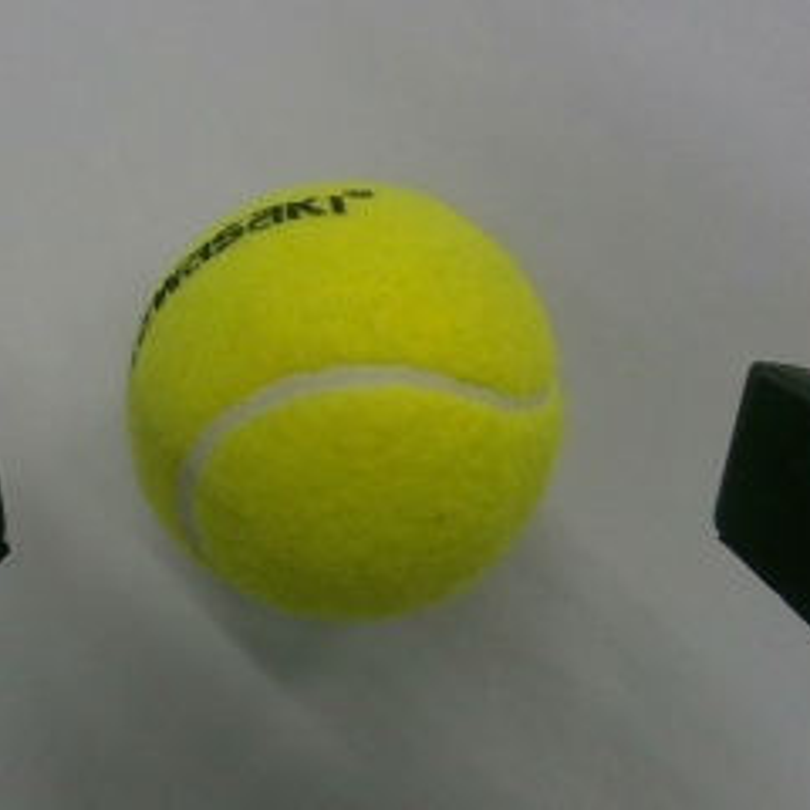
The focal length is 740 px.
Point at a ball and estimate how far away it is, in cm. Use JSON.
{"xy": [345, 403], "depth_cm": 8.7}
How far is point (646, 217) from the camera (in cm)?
15.9
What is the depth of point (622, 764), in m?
0.13
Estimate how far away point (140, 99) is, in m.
0.17
